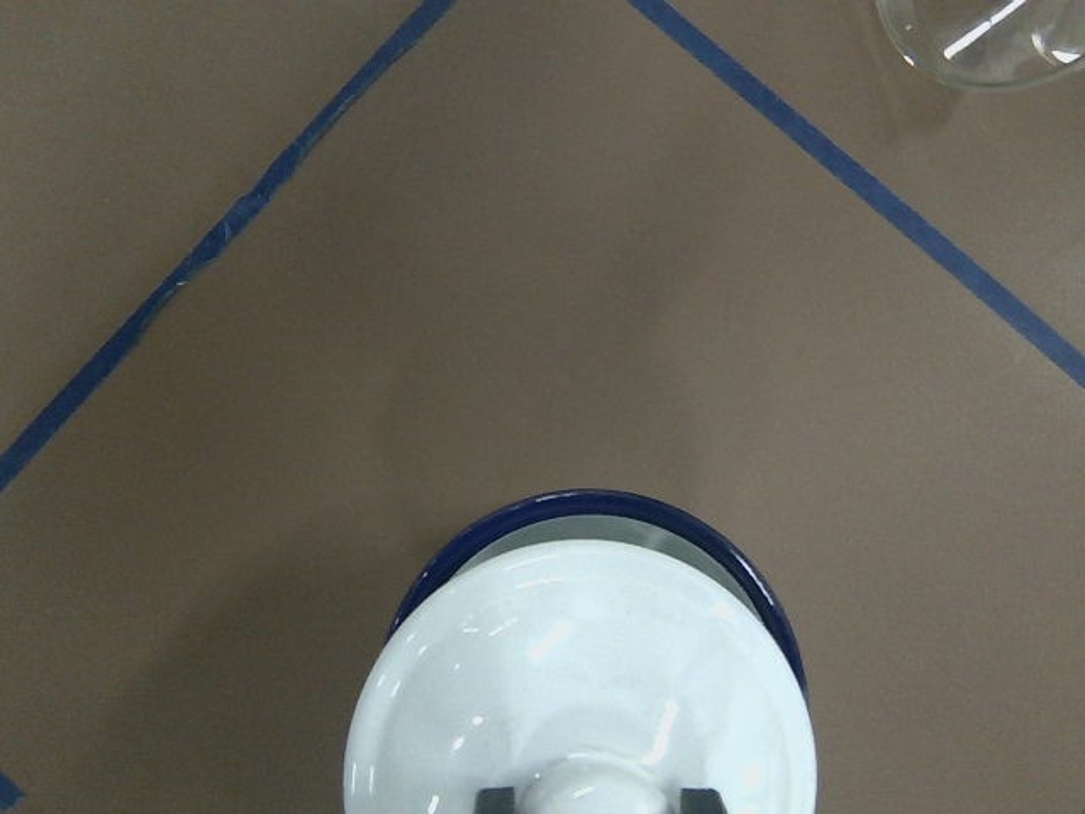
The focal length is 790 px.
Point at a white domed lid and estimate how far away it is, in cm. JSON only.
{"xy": [480, 677], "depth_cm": 16.1}
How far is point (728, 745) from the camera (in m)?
0.160
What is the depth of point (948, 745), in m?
0.293
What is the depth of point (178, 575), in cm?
29.7
